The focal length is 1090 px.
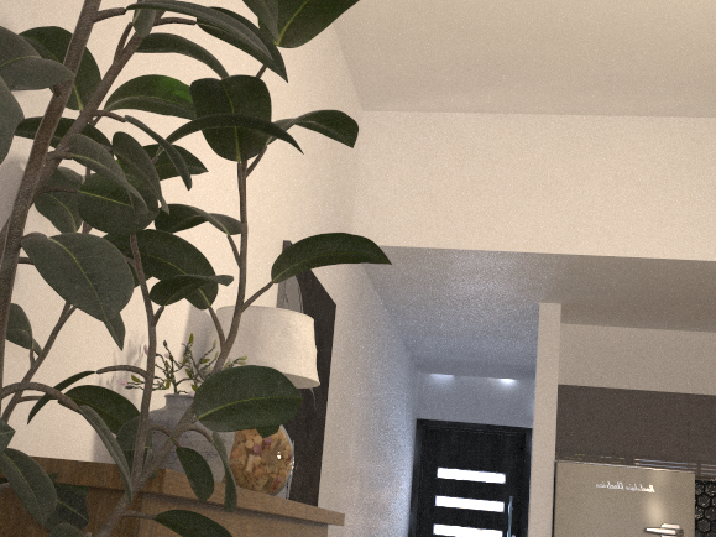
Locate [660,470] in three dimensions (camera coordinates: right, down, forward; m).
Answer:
(1.86, 1.24, 6.88)

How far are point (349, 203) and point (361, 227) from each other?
203mm

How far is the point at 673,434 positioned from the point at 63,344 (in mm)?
5623

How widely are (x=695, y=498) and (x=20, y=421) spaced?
614 centimetres

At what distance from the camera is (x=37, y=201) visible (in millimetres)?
2216

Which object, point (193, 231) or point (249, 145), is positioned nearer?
point (249, 145)

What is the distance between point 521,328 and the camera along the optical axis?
323 inches

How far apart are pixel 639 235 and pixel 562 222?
42 cm

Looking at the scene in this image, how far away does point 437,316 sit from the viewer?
8.04 metres

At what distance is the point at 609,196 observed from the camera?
616 cm

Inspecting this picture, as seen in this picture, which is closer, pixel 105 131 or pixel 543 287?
pixel 105 131

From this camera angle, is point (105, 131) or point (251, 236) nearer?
point (105, 131)

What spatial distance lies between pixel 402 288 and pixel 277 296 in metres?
2.84

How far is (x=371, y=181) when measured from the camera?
251 inches

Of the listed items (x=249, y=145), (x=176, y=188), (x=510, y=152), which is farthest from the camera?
(x=510, y=152)

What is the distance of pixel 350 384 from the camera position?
6538mm

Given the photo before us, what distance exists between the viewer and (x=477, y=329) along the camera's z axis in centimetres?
839

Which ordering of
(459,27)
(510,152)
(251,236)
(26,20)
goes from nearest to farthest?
(26,20) < (251,236) < (459,27) < (510,152)

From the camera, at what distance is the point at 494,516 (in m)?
10.4

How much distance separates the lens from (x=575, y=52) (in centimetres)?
553

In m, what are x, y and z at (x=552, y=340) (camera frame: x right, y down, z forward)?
(1.26, 0.47, 7.25)

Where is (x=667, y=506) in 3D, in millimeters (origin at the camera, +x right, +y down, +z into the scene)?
(1878, 1450, 6829)

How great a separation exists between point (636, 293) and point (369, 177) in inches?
72.5
